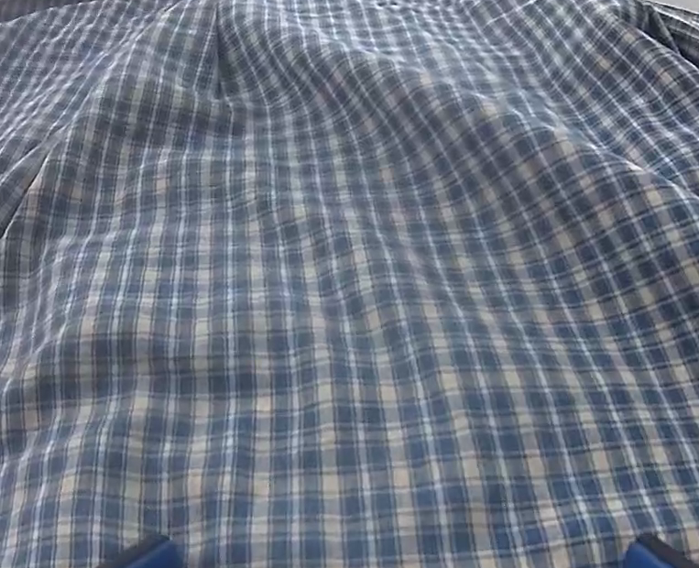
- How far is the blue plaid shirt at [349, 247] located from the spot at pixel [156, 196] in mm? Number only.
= 87
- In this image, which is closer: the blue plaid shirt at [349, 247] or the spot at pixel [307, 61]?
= blue plaid shirt at [349, 247]
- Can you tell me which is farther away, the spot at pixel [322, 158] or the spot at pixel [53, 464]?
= spot at pixel [322, 158]
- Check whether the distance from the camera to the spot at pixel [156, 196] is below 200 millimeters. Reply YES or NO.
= NO
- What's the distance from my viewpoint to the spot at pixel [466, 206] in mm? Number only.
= 243
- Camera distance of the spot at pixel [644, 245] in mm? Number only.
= 203
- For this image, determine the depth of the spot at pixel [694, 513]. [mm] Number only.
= 145
